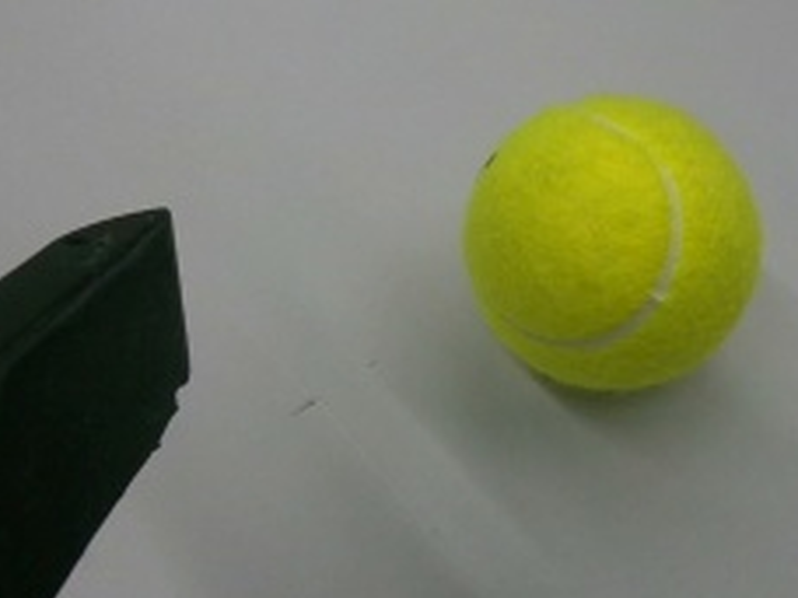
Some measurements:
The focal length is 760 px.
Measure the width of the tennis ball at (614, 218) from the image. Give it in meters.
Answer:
0.060 m wide.
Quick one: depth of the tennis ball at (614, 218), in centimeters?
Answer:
I'd estimate 14.3 cm.
